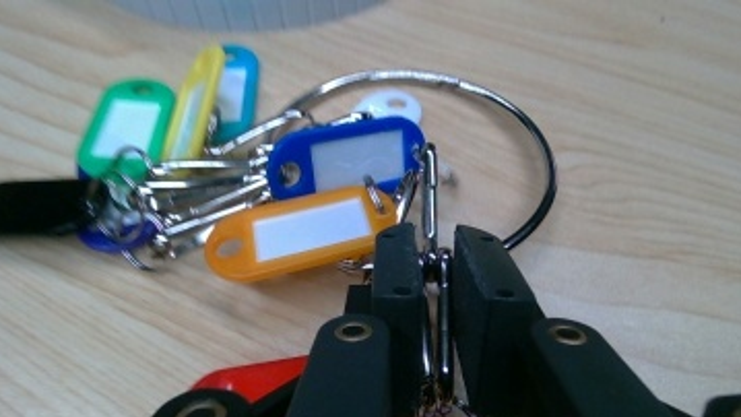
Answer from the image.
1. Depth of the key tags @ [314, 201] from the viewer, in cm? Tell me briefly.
In camera coordinates, the key tags @ [314, 201] has a depth of 12.4 cm.
